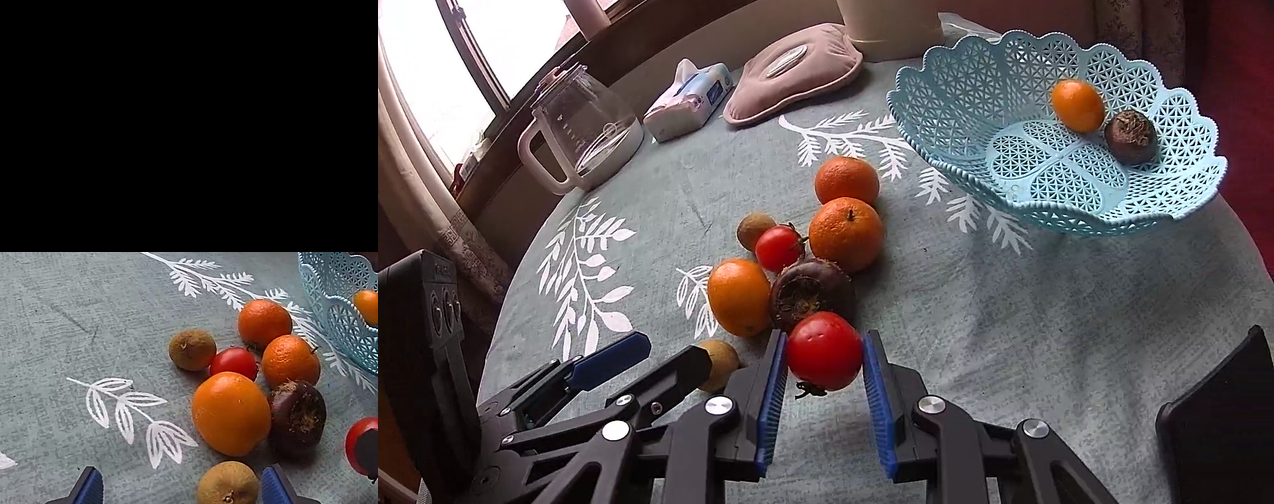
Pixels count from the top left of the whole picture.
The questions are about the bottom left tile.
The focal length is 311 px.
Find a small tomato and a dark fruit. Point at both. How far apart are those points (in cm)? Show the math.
Small tomato: at (234, 363), depth: about 17.6 cm
Dark fruit: at (296, 418), depth: about 15.6 cm
Gap across the image: about 4.3 cm
Depth gap = 17.6 - 15.6 = 2.0 cm
Straight-line distance = sqrt(gap across the image^2 + depth gap^2) = sqrt(4.3^2 + 2.0^2) = 4.7 cm
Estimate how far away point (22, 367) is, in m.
0.164
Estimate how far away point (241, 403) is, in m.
0.141
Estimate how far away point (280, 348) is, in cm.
18.3
